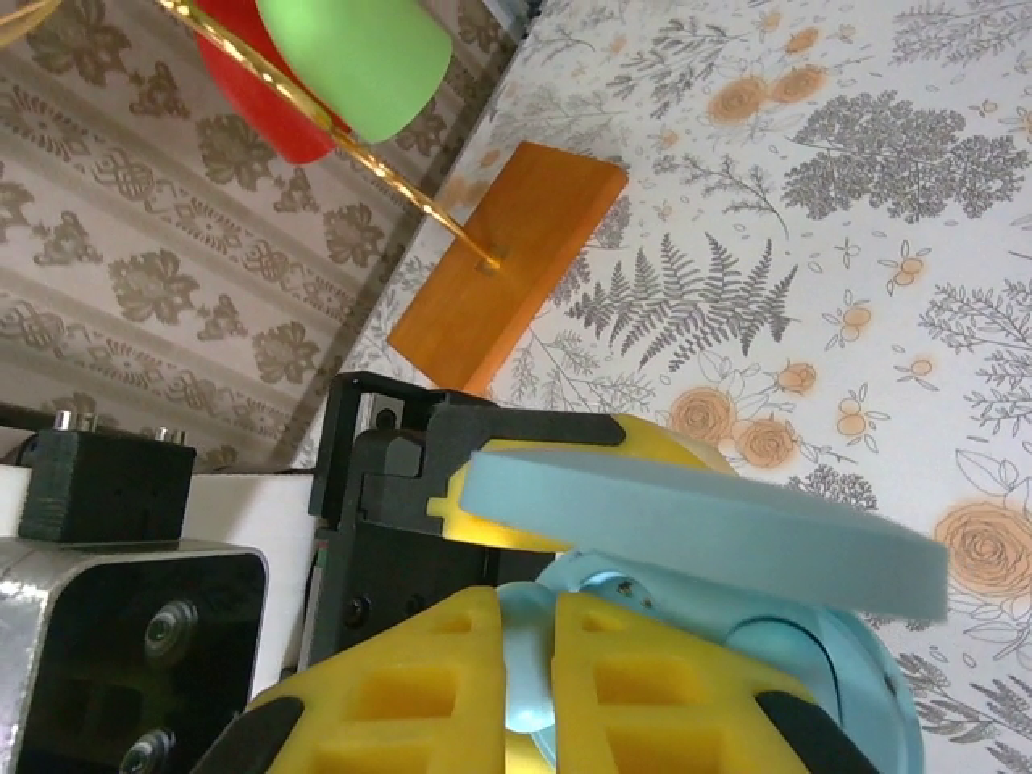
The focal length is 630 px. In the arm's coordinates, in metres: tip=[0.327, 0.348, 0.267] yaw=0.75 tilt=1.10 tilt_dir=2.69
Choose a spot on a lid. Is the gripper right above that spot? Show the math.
Lid: pixel (710, 524)
Spot straight below the gripper: (862, 709)
Offset right in the picture ≈ 0.035 m (measured in the arm's xy plane; from this camera angle, the point appears left of the landing spot)
Offset up in the picture ≈ 0.004 m
Picture right, in the arm's axes = (cos(yaw), sin(yaw)) = (cos(0.75), sin(0.75)) = (0.732, 0.682)
Picture up, in the arm's axes = (-sin(yaw), cos(yaw)) = (-0.682, 0.732)
Move = offset right · picture right + offset up · picture up = 0.035 · (0.732, 0.682) + 0.004 · (-0.682, 0.732) = (0.023, 0.027) m
Target = tip + move = (0.327, 0.348) + (0.023, 0.027) = (0.350, 0.375) m
Distance to move = √(0.023² + 0.027²) = 0.035 m
Lined up (within 0.02 m)? 0.035 ≥ 0.02, so no
